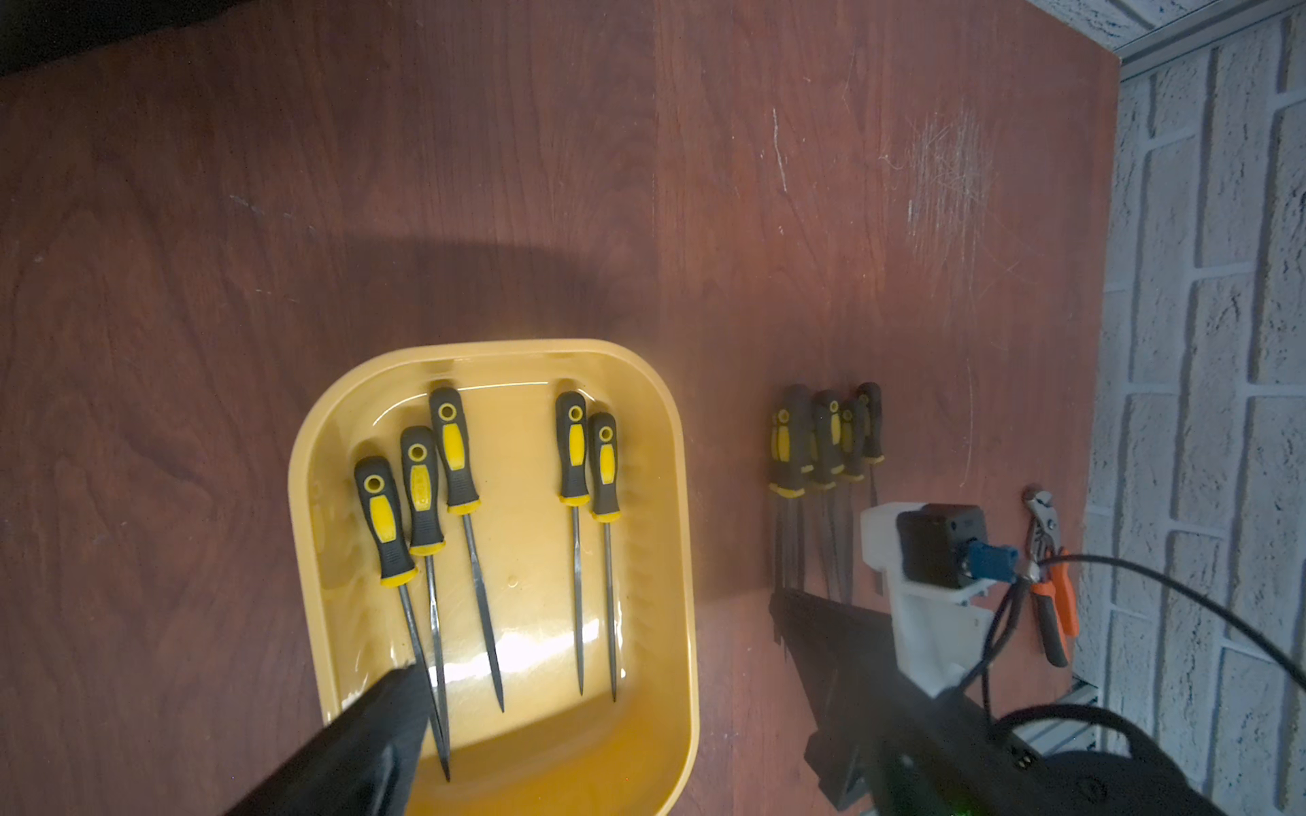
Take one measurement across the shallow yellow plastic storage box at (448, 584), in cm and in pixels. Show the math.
Actual size ≈ 16.8 cm
Edge pixels: (303, 594), (690, 570)
Size in the image = √((690 − 303)² + (594 − 570)²) = 388 px
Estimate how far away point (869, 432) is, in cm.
36.2
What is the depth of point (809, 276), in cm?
34.4
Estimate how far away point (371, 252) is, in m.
0.226
